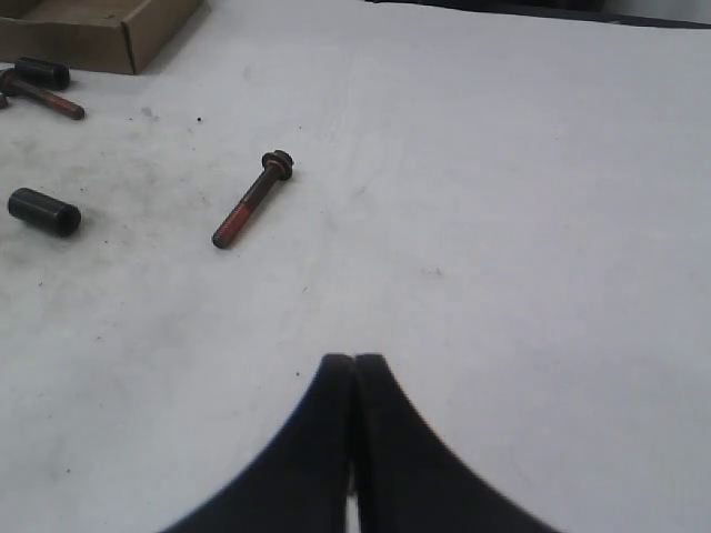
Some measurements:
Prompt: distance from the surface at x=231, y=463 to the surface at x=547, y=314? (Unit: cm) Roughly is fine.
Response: It comes to 16 centimeters.

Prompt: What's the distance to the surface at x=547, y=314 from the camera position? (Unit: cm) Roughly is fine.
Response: The depth is 27 centimeters.

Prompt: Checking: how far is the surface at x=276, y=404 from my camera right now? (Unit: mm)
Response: The camera is 235 millimeters from the surface at x=276, y=404.

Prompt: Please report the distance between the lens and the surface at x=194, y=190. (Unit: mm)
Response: The surface at x=194, y=190 sits about 328 millimeters away.

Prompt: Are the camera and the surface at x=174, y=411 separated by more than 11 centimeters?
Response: Yes

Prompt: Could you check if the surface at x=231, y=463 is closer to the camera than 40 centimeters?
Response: Yes

